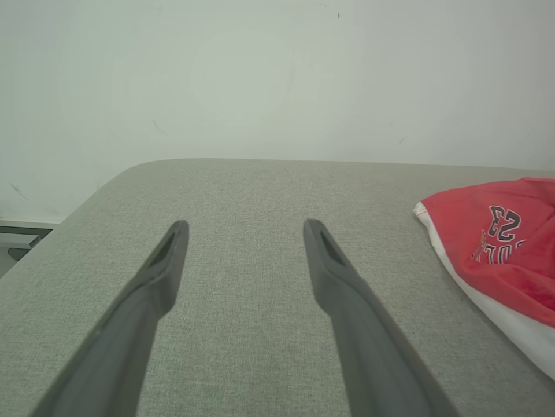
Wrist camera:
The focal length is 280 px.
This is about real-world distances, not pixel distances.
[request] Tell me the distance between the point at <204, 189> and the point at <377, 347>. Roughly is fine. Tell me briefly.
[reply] Best guess: 37cm.
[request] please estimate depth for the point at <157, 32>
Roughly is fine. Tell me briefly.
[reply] About 58cm from the camera.
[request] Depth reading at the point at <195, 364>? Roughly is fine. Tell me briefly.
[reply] Close to 20cm.
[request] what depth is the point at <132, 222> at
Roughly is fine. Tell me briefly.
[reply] It's roughly 34cm from the lens.
